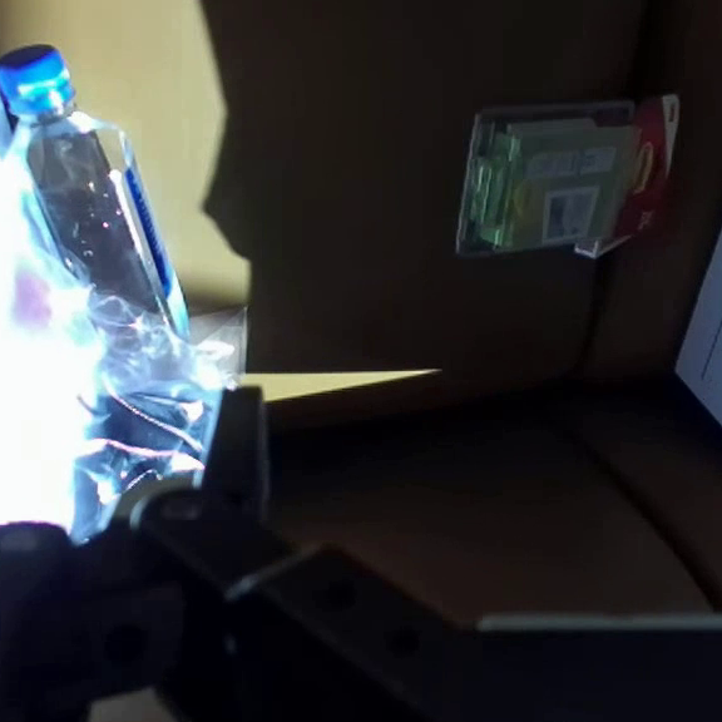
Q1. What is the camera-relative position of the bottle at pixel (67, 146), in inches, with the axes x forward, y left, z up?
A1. 16.7, 5.1, 3.4

